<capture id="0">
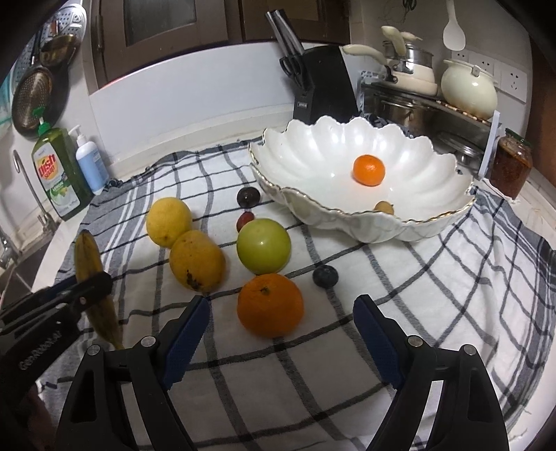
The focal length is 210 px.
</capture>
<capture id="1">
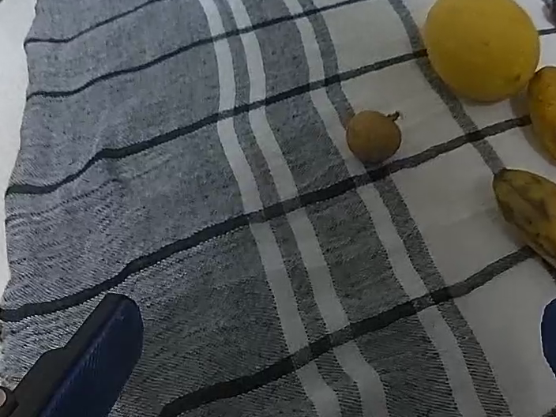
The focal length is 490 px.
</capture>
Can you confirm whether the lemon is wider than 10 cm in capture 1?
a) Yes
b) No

b

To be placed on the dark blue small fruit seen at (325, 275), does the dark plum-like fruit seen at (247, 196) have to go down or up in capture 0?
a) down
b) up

a

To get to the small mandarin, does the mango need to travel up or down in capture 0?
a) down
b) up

b

